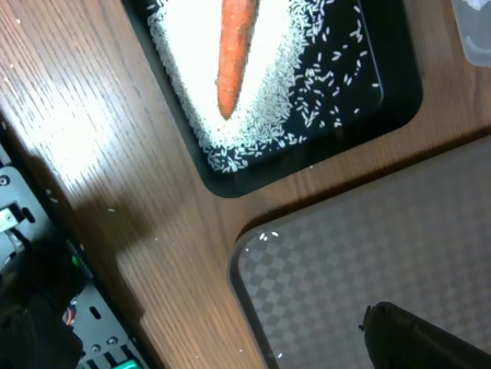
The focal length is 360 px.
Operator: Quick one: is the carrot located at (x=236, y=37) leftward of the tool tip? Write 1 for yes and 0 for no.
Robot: 0
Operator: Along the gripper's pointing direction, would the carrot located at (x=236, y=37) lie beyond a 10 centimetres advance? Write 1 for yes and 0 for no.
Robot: 1
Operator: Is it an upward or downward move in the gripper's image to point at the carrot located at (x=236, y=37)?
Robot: up
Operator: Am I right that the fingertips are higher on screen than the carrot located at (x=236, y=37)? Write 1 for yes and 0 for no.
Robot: 0
